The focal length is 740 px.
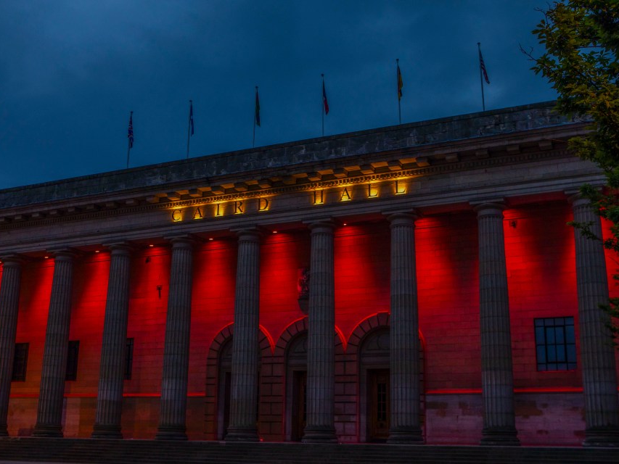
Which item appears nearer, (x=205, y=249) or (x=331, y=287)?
(x=331, y=287)

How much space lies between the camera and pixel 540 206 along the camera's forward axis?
3025 centimetres

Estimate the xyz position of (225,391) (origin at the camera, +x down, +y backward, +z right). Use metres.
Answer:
(7.58, -35.46, -4.01)

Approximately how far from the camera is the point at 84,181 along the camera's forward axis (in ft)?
123

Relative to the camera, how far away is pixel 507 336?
2681 centimetres

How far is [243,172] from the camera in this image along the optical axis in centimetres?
3165

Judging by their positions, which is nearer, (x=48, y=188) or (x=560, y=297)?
(x=560, y=297)

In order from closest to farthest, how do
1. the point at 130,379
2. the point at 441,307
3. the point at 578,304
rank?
the point at 578,304, the point at 441,307, the point at 130,379

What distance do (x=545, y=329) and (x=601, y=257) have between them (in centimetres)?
467

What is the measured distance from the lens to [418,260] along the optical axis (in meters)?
32.4

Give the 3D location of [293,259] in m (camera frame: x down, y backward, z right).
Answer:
(1.31, -34.95, -0.75)

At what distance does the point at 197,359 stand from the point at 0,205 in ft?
45.6

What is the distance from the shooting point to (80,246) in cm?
3535

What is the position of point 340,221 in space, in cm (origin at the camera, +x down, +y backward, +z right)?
(-44, -3097, 130)

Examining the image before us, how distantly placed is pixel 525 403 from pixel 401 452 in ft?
20.9

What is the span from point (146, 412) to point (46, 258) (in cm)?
1007

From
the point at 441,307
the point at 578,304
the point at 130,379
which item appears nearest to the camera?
the point at 578,304

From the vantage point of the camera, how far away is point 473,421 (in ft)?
97.2

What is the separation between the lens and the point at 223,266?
3637 centimetres

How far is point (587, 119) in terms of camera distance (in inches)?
1046

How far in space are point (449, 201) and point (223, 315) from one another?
13.1 meters

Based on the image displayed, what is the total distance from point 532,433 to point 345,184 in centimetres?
1222

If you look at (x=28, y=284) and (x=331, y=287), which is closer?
(x=331, y=287)
